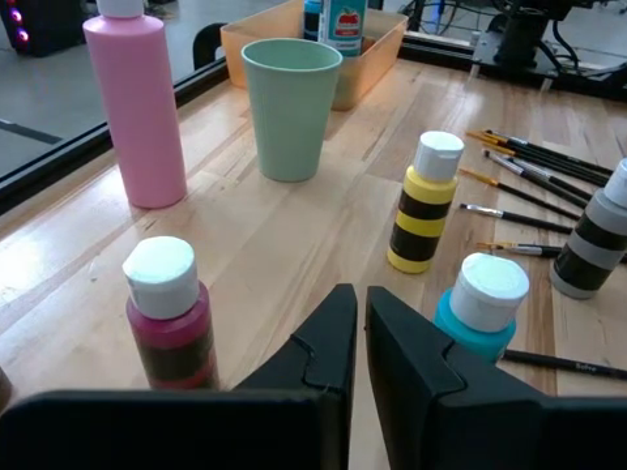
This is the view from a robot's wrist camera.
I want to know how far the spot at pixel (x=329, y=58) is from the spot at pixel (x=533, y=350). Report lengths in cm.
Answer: 27.7
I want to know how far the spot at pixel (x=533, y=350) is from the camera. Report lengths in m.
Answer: 0.260
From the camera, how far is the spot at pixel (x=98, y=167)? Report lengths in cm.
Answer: 39.6
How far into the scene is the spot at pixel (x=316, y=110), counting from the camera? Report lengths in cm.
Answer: 35.3
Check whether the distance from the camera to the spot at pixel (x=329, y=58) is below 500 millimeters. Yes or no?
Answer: Yes.
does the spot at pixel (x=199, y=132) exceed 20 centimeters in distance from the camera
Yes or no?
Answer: Yes.
